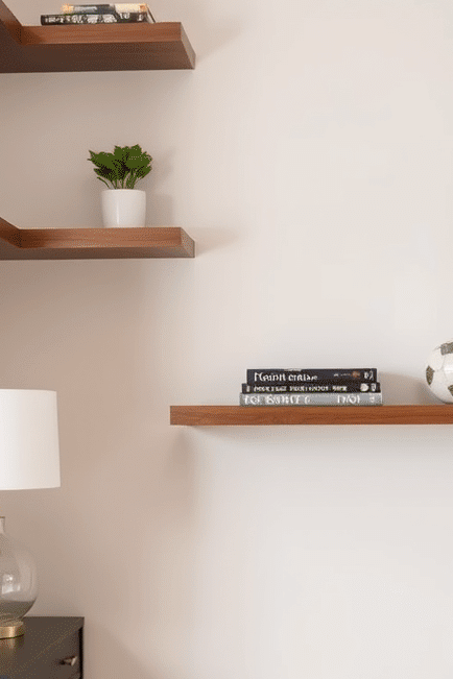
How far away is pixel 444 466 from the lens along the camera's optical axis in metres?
3.12

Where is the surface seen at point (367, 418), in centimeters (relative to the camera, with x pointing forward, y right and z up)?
(295, 33, -19)

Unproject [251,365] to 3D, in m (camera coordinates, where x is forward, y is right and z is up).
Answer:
(3.20, 0.06, -0.07)

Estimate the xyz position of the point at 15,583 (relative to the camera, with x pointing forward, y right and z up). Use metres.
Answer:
(2.87, -0.49, -0.56)

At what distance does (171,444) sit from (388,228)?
770mm

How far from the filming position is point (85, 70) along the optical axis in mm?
3298

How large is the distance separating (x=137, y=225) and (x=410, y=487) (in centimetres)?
93

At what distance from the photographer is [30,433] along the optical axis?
264cm

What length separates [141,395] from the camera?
10.6 feet

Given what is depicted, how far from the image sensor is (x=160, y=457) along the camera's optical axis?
3.21 meters

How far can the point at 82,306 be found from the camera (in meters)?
3.27

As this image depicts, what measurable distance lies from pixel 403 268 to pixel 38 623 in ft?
4.13

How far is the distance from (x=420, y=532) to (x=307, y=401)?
46 cm

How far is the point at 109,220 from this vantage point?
3.13 m

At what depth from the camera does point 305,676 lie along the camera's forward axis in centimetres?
313

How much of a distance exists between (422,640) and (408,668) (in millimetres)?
77

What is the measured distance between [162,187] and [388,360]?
725 mm

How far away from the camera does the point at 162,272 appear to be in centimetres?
324
